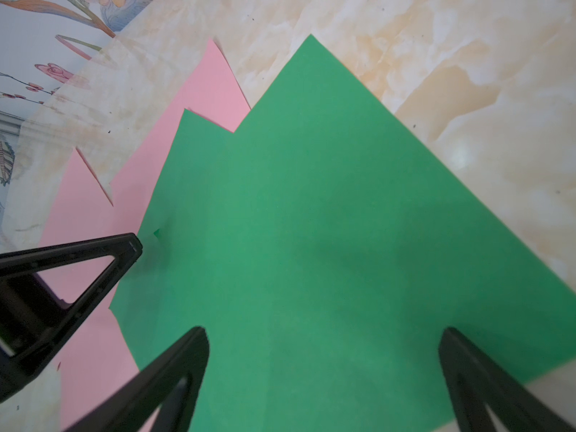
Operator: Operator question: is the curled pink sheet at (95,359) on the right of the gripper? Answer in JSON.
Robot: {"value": false}
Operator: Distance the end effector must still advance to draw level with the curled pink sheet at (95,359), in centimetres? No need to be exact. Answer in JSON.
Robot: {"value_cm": 8}
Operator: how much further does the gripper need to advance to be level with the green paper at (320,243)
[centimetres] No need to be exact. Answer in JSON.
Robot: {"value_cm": 4}
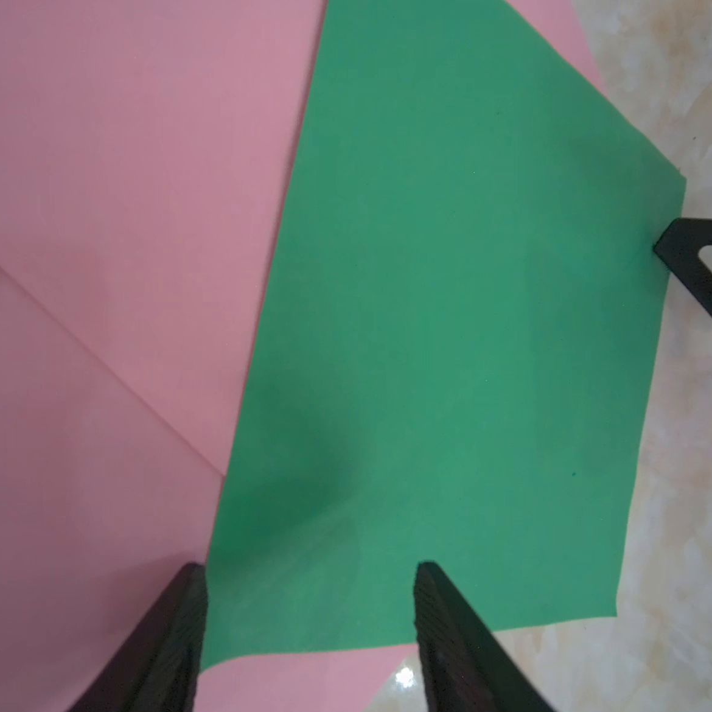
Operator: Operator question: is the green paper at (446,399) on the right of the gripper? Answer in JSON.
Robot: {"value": true}
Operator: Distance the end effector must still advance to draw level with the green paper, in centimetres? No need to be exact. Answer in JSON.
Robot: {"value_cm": 4}
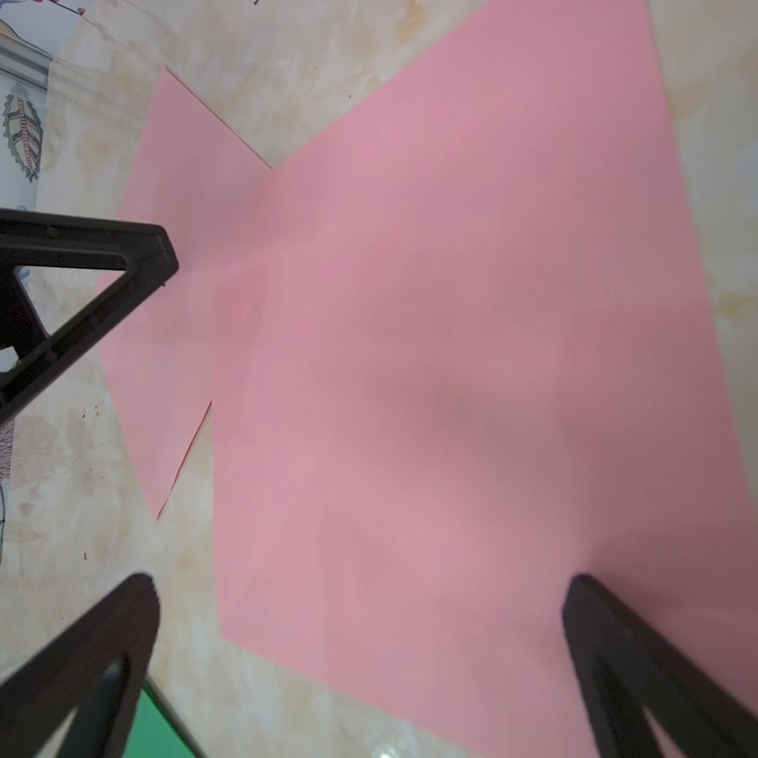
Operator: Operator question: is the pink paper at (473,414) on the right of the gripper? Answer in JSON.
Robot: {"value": true}
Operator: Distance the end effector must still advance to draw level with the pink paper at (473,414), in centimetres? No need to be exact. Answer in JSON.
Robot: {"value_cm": 3}
